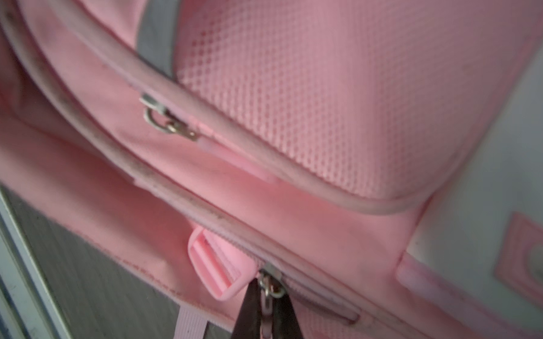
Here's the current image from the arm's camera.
lens-to-pixel (238, 14) distance	5.2 centimeters
dist pixel (34, 227) to pixel (481, 262)	32.0 centimeters
pixel (409, 12) depth from viewpoint	6.4 centimeters
farther from camera (pixel (34, 227) vs pixel (481, 262))	Pixel (34, 227)
estimated depth of pixel (496, 37)	7.0 centimeters
pixel (158, 315) z distance from camera	18.3 centimeters
pixel (490, 11) z distance from camera	6.9 centimeters
